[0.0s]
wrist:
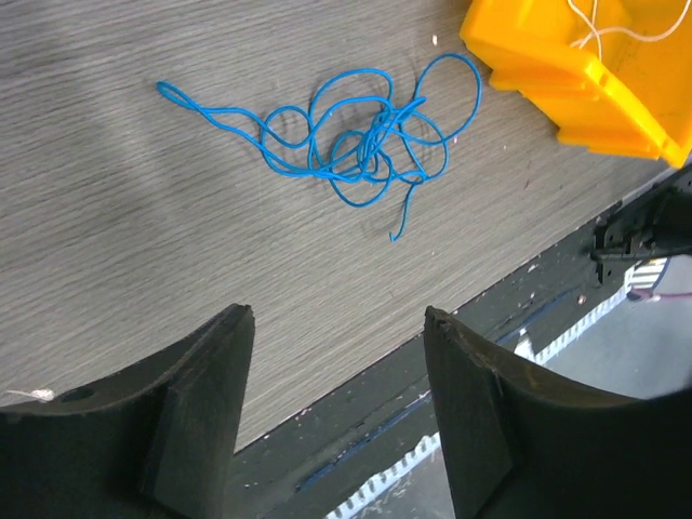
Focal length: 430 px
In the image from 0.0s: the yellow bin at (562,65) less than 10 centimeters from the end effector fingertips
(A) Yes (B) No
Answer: (B)
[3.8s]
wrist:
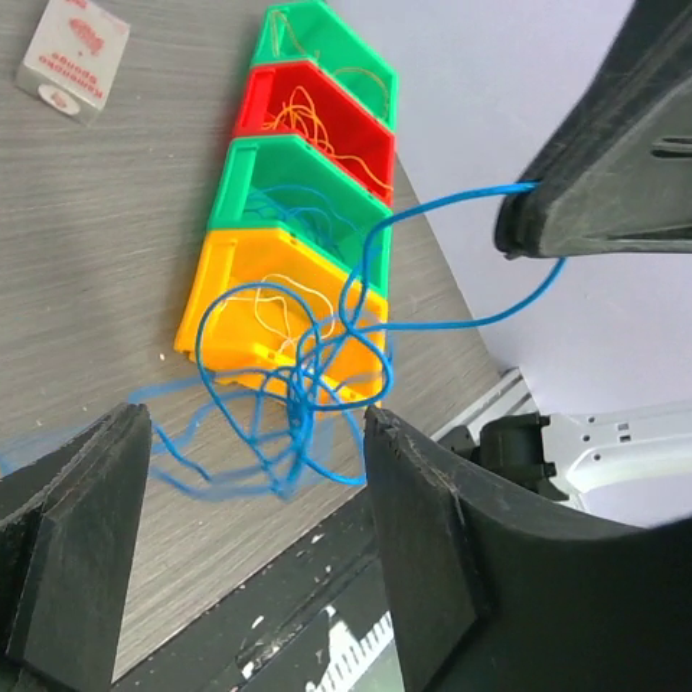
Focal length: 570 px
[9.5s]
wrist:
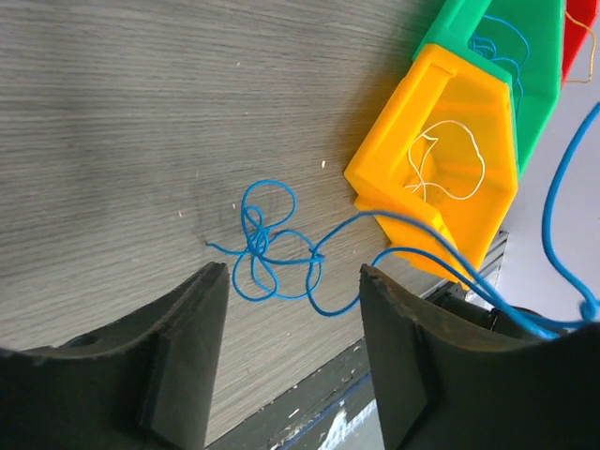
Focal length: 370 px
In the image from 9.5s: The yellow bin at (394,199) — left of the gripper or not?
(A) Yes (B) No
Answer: (B)
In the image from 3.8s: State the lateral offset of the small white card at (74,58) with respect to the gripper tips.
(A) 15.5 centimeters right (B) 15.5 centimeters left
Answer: (B)
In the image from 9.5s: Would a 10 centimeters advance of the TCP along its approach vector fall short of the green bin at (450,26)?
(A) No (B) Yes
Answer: (B)
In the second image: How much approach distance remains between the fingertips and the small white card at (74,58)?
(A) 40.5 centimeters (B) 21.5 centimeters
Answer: (A)
